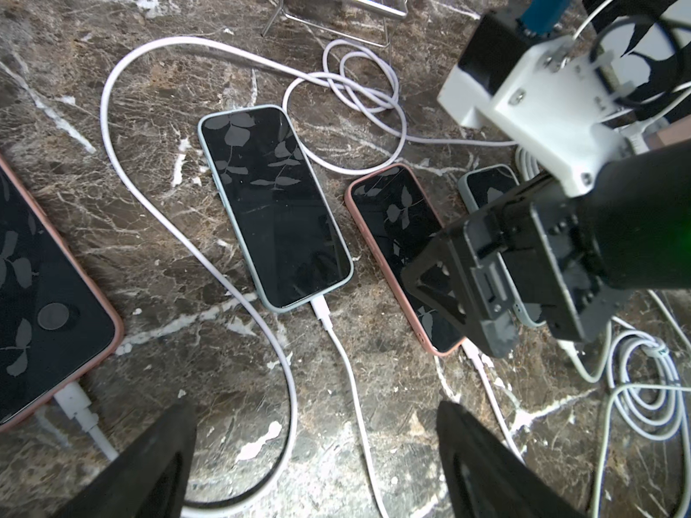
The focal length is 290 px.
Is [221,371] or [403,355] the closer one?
[221,371]

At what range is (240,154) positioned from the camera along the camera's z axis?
210 mm

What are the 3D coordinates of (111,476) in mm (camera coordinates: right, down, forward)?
(-52, 45, 60)

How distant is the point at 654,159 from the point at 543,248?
46 mm

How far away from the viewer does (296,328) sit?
0.204 m

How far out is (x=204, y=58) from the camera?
231mm

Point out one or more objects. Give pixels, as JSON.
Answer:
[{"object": "white charging cable", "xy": [491, 394]}]

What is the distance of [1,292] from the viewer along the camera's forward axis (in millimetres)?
135

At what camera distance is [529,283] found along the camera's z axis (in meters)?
0.147

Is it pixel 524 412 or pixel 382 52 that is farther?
pixel 382 52

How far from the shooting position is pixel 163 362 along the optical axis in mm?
165

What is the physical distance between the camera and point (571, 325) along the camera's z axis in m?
0.138

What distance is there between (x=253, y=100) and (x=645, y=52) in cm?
70.5

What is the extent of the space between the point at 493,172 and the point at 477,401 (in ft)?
0.701

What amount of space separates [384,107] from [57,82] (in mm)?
263

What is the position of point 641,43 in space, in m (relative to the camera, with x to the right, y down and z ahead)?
(0.517, -0.357, 0.561)

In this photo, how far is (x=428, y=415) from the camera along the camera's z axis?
228 mm
